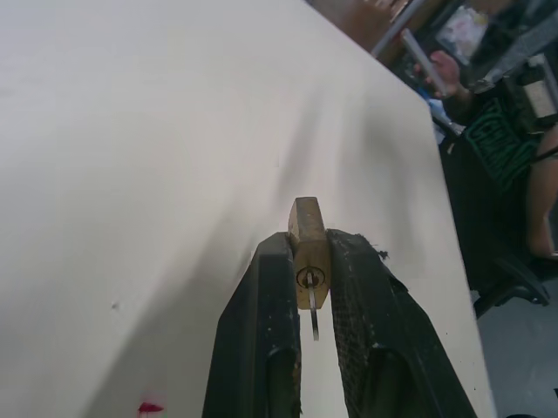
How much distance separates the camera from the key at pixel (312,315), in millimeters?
98 mm.
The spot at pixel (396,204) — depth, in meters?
0.27 m.
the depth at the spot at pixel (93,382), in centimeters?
10 cm.
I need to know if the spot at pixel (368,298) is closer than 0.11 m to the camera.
Yes.
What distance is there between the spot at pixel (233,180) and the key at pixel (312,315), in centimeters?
10 cm.
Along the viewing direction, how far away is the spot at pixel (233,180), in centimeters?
18 cm.
